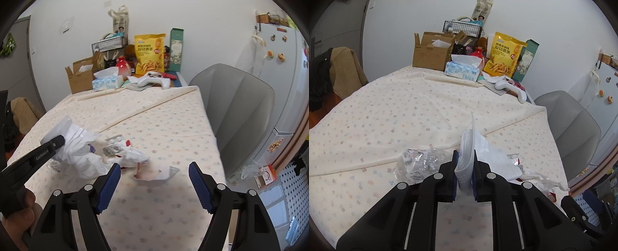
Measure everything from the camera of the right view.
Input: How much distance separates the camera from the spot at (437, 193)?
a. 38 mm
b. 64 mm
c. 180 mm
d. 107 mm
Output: b.
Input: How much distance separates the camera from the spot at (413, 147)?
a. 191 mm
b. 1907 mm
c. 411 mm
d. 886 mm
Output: a.
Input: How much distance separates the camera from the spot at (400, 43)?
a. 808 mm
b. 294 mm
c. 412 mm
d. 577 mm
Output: a.
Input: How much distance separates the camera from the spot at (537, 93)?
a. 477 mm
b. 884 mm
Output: b.
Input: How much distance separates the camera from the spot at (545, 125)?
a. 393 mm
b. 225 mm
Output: a.
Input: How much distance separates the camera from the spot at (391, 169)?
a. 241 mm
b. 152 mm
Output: b.
